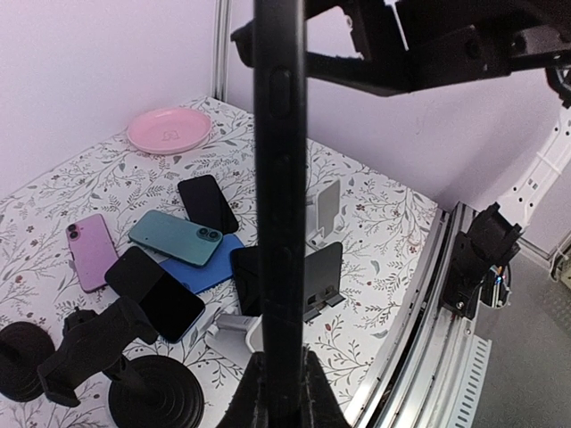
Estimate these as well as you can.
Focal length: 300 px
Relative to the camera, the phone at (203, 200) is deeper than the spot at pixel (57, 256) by 12.6cm.
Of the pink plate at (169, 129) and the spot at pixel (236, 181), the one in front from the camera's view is the spot at pixel (236, 181).
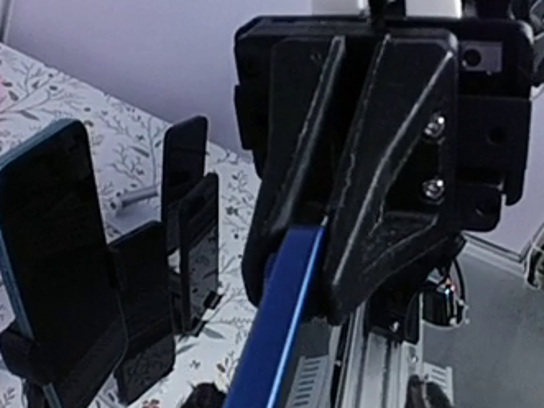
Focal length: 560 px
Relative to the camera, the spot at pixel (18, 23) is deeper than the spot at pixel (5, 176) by 69.9cm.
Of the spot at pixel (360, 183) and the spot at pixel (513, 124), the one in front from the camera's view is the spot at pixel (360, 183).
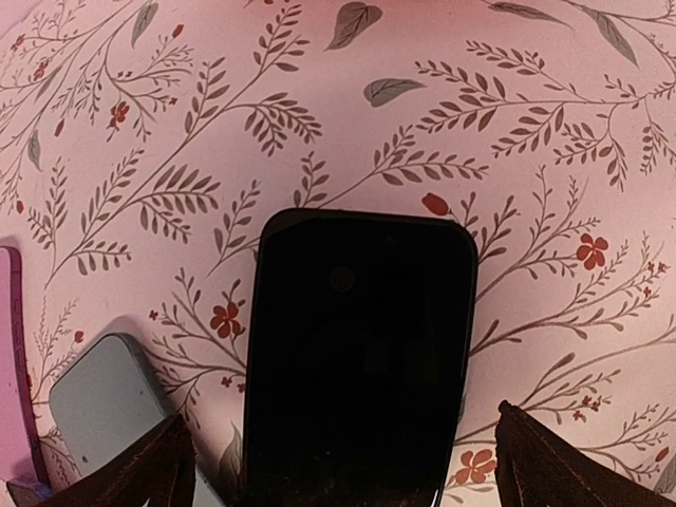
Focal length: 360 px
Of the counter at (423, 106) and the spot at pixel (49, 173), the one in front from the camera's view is the counter at (423, 106).
